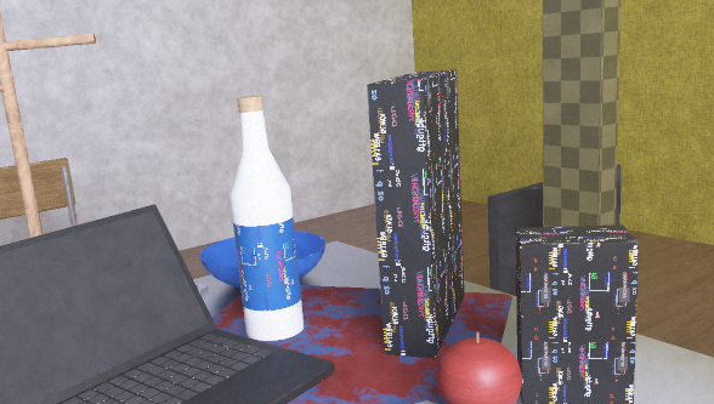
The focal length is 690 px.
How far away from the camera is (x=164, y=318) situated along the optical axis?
0.828 meters

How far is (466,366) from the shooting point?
2.034 ft

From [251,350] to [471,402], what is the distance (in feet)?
0.955

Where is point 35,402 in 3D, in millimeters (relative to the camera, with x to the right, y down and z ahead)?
(-332, 207, 685)

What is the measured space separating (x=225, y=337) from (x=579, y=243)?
17.46 inches

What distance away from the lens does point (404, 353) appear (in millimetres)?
786

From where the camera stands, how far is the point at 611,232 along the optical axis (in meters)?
0.648

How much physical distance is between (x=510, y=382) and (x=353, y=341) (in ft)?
0.848

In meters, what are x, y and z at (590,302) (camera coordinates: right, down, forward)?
(0.211, 0.092, 0.631)

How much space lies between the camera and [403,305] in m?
0.772

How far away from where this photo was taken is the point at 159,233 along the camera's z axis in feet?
2.883

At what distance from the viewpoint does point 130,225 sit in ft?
2.805

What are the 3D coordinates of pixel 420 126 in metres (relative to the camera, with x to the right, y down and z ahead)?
(0.066, -0.078, 0.719)

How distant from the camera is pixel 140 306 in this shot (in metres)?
0.814

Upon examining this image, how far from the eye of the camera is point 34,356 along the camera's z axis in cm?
70.5
